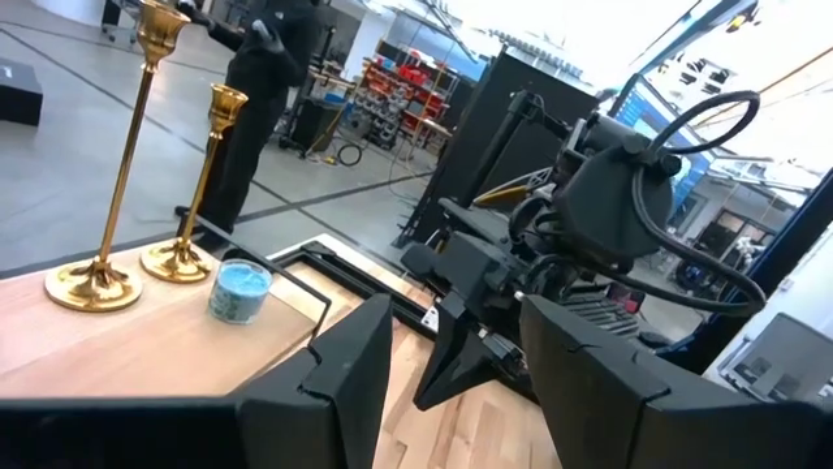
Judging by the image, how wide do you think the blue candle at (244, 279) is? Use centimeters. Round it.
around 5 cm
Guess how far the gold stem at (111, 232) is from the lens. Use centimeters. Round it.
around 35 cm
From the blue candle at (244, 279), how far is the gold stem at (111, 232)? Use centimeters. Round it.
around 12 cm
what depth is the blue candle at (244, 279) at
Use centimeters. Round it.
around 42 cm
